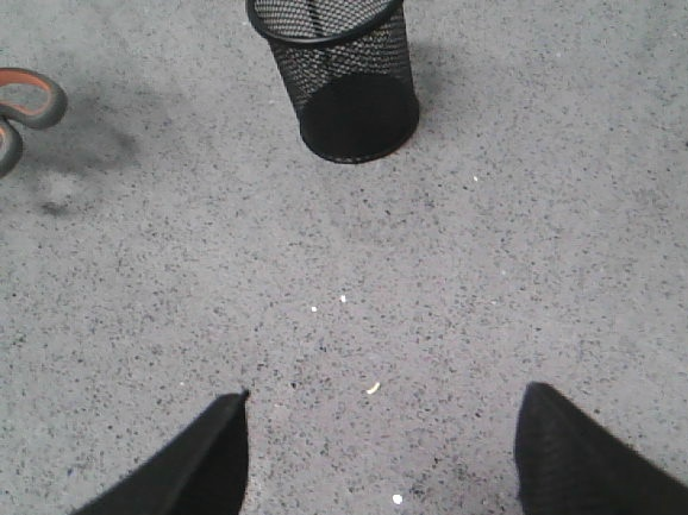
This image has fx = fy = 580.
Input: What planar nudge makes the fingers point straight at the scissors?
Output: Adjust 212 mm to the left and 32 mm up.
Input: What's the range from the camera to the scissors?
Output: It's about 369 mm away.
